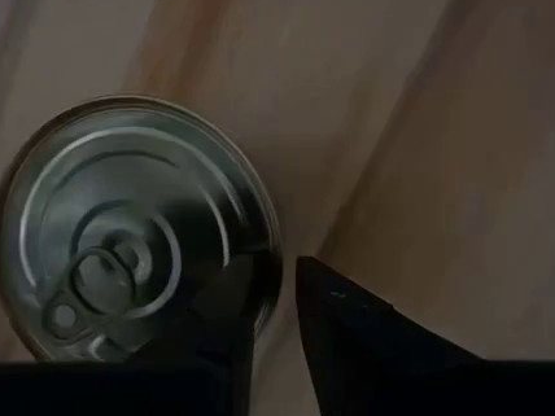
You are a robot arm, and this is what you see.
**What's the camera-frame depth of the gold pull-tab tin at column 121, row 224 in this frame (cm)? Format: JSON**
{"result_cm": 10.8}

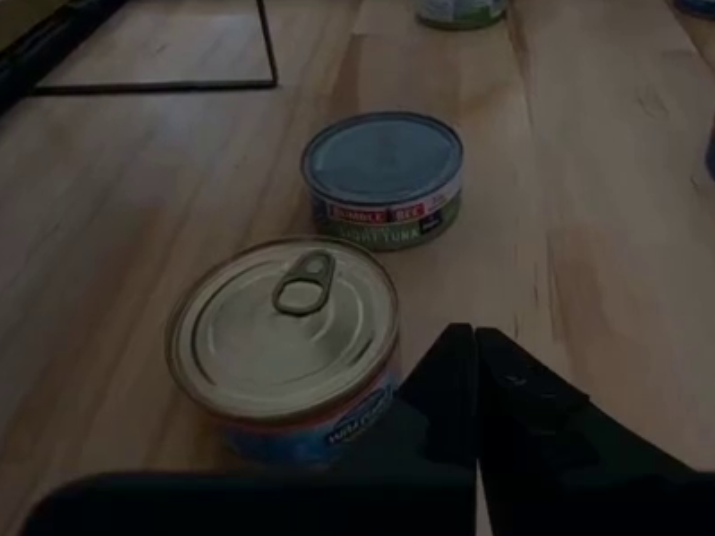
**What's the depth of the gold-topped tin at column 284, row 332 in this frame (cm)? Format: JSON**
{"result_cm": 22.0}

